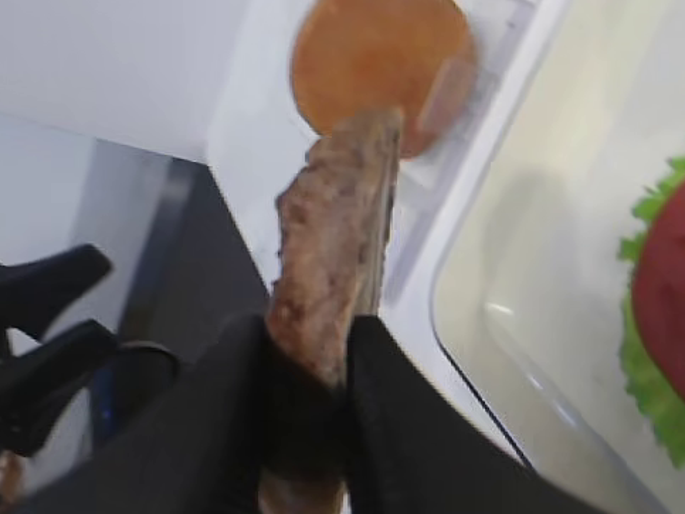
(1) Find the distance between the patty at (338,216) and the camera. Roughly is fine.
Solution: around 4 in
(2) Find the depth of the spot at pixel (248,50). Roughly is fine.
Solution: around 28 in
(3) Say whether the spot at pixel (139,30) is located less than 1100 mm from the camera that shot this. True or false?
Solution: true
